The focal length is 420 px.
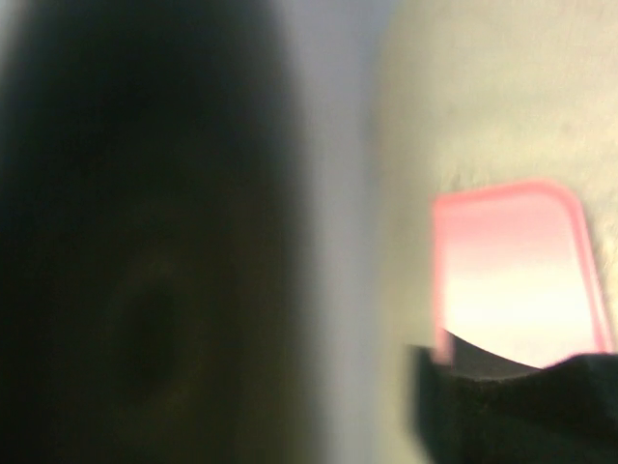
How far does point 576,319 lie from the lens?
0.309 m

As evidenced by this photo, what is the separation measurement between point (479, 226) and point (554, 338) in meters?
0.103

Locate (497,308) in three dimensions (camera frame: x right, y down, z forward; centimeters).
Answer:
(14.9, 6.1, 33.4)

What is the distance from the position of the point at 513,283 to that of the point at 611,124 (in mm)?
148

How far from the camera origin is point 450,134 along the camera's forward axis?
394 millimetres

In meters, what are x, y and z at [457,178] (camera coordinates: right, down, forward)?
(0.132, -0.048, 0.380)

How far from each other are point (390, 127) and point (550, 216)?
0.553 ft

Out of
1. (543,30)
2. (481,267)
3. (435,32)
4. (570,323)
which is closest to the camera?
(570,323)

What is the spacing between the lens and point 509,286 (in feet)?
1.100

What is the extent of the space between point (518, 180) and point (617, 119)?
3.30 inches

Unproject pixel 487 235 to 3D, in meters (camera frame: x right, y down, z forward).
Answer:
(0.148, 0.003, 0.353)

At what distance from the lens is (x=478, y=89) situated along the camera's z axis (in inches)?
15.50

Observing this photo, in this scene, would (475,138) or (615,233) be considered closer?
(615,233)

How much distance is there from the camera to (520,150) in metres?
0.362

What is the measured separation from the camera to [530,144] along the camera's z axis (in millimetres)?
359

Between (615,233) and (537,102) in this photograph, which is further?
(537,102)

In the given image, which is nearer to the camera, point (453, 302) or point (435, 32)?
point (453, 302)

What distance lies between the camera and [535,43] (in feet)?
1.250

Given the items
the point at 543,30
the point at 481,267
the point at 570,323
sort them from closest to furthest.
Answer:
1. the point at 570,323
2. the point at 481,267
3. the point at 543,30

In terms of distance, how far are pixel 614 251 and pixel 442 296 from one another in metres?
0.127

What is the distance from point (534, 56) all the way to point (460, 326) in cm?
24.8

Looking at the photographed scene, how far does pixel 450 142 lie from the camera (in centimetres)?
39.2

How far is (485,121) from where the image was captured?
383mm
